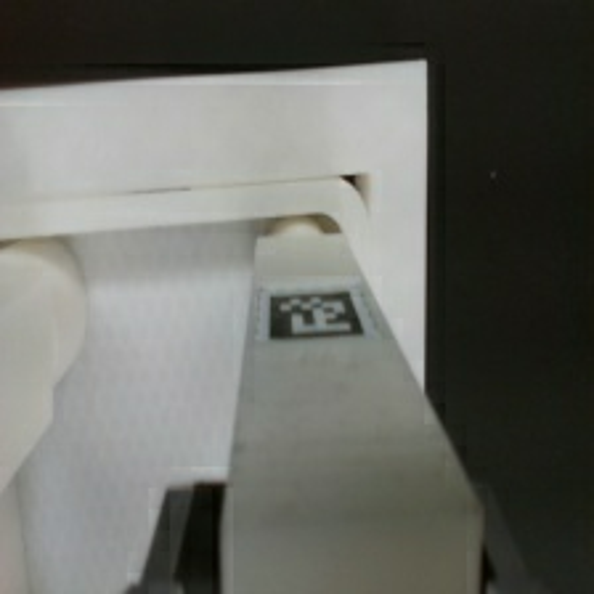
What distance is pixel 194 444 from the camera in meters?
0.184

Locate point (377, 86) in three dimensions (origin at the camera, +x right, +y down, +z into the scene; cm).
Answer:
(2.6, -4.0, 14.3)

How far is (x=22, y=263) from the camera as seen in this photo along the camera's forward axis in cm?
14.6

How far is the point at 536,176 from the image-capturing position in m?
0.181

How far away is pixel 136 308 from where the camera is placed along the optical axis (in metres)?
0.174

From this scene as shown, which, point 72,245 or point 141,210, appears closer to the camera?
point 141,210

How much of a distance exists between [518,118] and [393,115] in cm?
6.8

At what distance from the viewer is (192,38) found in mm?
164

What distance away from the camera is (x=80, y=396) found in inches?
6.98

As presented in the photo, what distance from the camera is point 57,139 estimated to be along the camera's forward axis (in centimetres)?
13.9

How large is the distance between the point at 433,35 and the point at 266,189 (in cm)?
8.0

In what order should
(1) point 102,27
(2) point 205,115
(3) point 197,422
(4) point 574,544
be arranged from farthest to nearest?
1. (4) point 574,544
2. (3) point 197,422
3. (1) point 102,27
4. (2) point 205,115

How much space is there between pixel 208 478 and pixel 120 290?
0.059m

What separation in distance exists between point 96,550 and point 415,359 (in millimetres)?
146

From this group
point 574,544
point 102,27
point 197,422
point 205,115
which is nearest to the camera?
point 205,115

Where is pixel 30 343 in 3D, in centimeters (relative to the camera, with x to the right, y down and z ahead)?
(-9.0, 1.0, 13.9)

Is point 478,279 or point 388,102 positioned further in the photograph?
point 478,279

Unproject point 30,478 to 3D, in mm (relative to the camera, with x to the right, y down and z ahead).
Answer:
(-117, 45, 181)

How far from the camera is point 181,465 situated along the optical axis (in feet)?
0.606

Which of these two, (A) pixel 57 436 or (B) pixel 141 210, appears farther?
(A) pixel 57 436

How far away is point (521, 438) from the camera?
0.196 metres

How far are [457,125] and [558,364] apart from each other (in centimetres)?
8.0

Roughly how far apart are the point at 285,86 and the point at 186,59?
4.8cm
